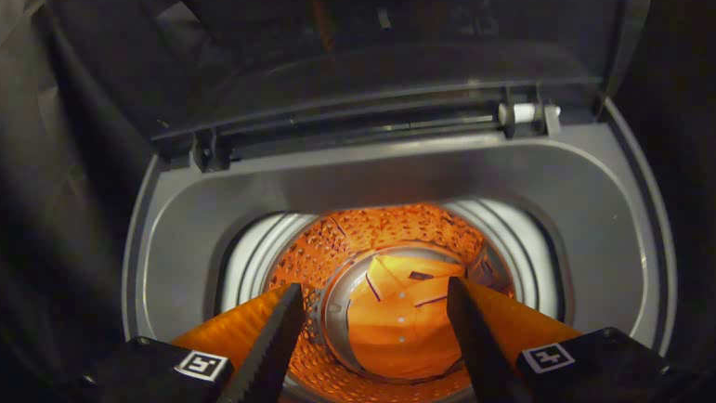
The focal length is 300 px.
The surface at (193, 240) — depth? Answer in inches. No need to be exact. Format: JSON
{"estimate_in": 9}
How far is the surface at (374, 56) from where the picture was taken? Answer in inches. No need to be exact. Format: JSON
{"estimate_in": 6}
Estimate depth: the surface at (489, 63). Answer in inches. No need to be exact. Format: JSON
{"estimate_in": 6}
